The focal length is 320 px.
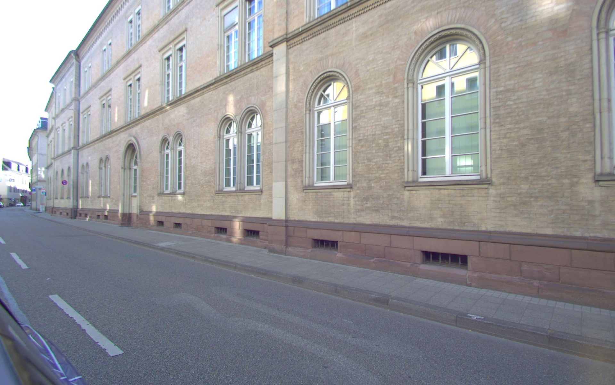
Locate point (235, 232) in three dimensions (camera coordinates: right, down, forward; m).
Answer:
(-2.28, 1.37, 10.89)

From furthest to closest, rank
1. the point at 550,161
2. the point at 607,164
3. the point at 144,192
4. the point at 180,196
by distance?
1. the point at 144,192
2. the point at 180,196
3. the point at 550,161
4. the point at 607,164

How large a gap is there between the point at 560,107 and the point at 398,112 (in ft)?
8.71

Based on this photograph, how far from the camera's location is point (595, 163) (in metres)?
4.51

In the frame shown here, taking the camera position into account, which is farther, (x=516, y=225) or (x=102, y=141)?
(x=102, y=141)

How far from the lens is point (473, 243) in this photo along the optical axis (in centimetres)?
548

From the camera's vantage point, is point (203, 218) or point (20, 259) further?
point (203, 218)

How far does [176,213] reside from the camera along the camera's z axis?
14207 mm

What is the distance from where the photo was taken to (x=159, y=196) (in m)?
15.6

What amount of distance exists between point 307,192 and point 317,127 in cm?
170

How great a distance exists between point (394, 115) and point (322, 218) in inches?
116

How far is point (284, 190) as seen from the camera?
29.0 ft

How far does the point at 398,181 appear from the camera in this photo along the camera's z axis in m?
6.57

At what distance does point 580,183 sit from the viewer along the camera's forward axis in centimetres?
464

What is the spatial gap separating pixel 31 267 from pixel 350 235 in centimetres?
721

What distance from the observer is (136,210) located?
19.0 metres

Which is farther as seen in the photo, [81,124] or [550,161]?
[81,124]

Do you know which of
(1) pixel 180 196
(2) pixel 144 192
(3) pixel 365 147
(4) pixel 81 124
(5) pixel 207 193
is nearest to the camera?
(3) pixel 365 147

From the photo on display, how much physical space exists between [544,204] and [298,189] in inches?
208

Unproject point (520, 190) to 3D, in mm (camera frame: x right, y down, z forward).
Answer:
(3482, -17, 5124)

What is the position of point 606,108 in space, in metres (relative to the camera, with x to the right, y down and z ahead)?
(4.22, -1.12, 4.44)

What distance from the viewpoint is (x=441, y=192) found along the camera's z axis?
5.99 metres

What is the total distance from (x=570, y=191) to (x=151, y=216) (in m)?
16.3
